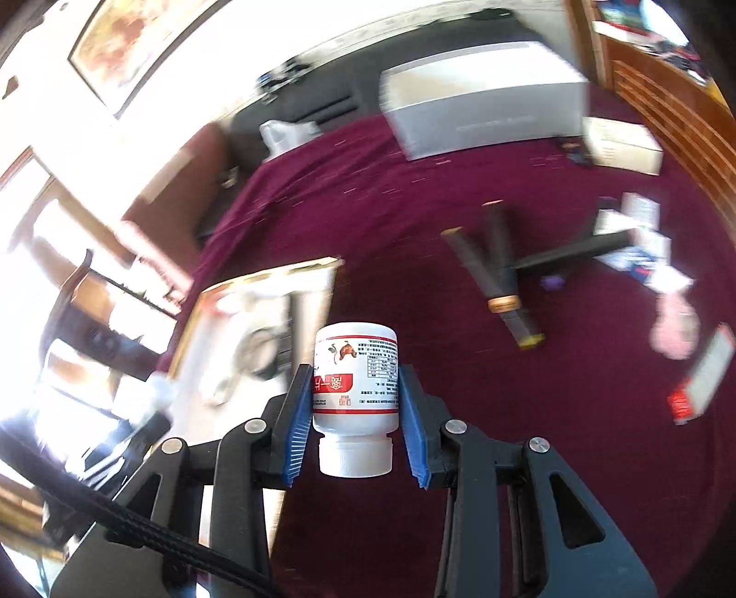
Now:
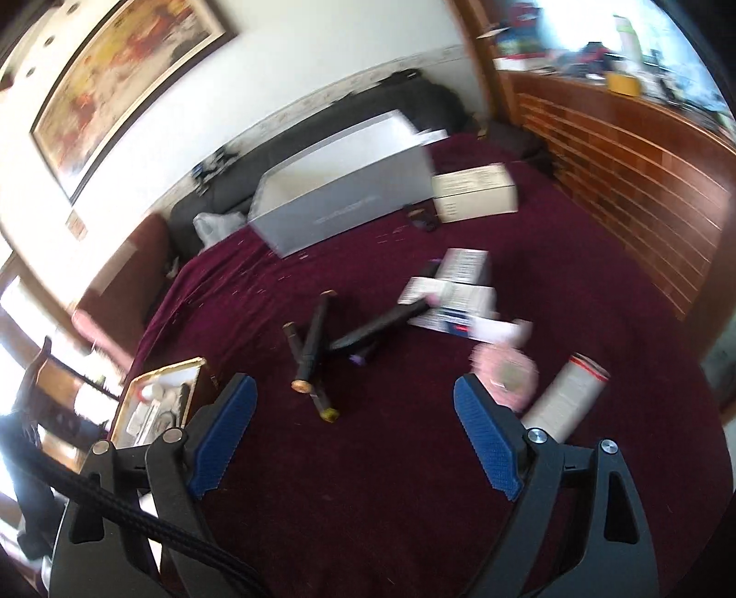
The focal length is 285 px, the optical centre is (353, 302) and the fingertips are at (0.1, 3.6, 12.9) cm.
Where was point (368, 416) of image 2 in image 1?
[571, 350]
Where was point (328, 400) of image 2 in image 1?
[534, 324]
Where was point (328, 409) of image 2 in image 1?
[537, 334]
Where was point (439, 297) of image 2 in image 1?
[638, 235]
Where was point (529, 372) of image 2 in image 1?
[696, 328]
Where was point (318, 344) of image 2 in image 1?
[510, 257]
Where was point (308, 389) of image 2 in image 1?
[516, 307]
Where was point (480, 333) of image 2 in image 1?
[658, 281]
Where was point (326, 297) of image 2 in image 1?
[500, 208]
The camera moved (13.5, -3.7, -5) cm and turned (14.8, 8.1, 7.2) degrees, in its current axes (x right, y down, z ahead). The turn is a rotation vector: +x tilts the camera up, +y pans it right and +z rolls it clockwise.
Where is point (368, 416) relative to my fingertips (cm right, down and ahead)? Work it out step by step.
In image 1: (571, 350)
Lens distortion: too large to triangulate
Depth by eye: about 23.5 cm
Right of the camera: about 1.3 cm
Down from the camera: about 10.1 cm
Offset = (right, down, depth) - fingertips = (1.3, 10.1, 23.5) - (0.1, 3.6, 12.9) = (1.2, 6.5, 10.6) cm
If I closed now, would that point be between the fingertips? no
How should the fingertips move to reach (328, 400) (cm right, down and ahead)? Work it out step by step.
In image 1: (534, 324)
Lens distortion: too large to triangulate
Depth by eye: about 24.9 cm
Right of the camera: about -2.3 cm
Down from the camera: about 9.1 cm
Offset = (right, down, depth) - fingertips = (-2.3, 9.1, 24.9) - (0.1, 3.6, 12.9) = (-2.4, 5.5, 12.0) cm
If I closed now, would that point be between the fingertips? no
